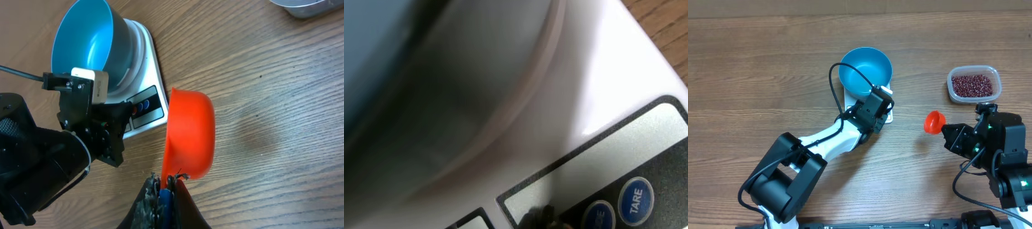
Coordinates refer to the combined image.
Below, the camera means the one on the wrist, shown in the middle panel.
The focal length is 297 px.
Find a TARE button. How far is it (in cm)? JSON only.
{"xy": [635, 199], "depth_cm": 9.5}
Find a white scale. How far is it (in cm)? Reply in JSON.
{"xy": [617, 80], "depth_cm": 9.9}
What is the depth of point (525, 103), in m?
0.095
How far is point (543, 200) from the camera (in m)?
0.097
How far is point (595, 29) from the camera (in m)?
0.102
